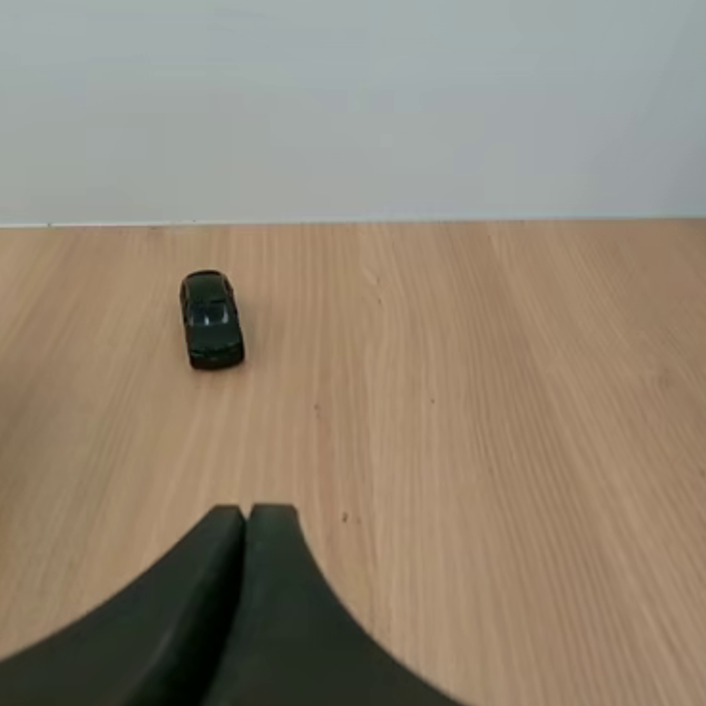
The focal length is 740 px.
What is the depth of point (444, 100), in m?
0.441
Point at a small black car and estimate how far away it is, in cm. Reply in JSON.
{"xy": [209, 308], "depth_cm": 36.6}
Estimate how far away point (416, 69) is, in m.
0.430
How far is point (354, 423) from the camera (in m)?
0.326
